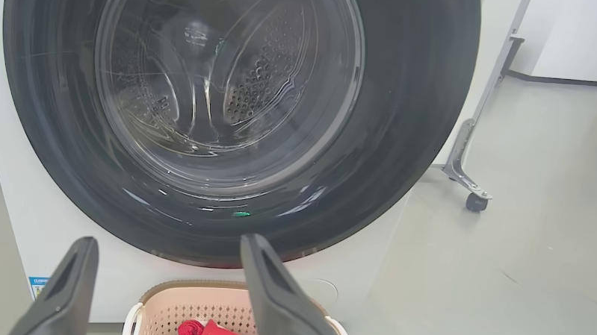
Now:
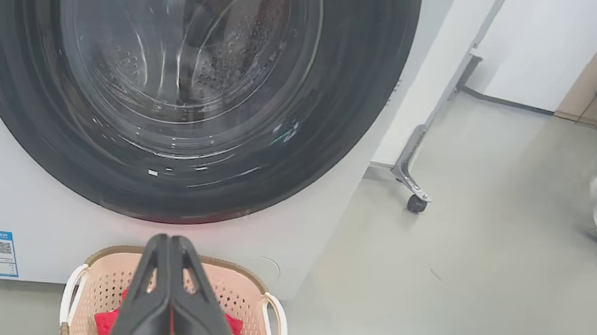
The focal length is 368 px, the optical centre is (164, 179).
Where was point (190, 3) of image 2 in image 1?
[214, 39]
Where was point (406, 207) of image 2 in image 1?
[465, 206]
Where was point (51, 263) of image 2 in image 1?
[109, 306]
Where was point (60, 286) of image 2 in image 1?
[115, 325]
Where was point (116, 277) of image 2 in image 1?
[171, 313]
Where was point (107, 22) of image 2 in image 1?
[137, 73]
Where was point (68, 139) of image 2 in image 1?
[112, 184]
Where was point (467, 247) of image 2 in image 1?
[541, 243]
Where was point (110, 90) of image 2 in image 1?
[147, 134]
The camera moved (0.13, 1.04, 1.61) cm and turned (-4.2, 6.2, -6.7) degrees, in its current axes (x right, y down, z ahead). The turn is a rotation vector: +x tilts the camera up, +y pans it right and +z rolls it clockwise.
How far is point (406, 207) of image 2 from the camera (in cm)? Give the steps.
In image 1: (465, 206)
Lens distortion: too large to triangulate
Depth by eye ≈ 111.5 cm
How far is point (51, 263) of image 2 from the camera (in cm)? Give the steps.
In image 1: (109, 306)
Lens distortion: small
With the camera's turn undone = (109, 306) rotated by (4.2, -6.2, 6.7) degrees = (56, 270)
Shift in y = 270 - 263 = 7 px, too small to triangulate
Depth by eye ≈ 58.2 cm
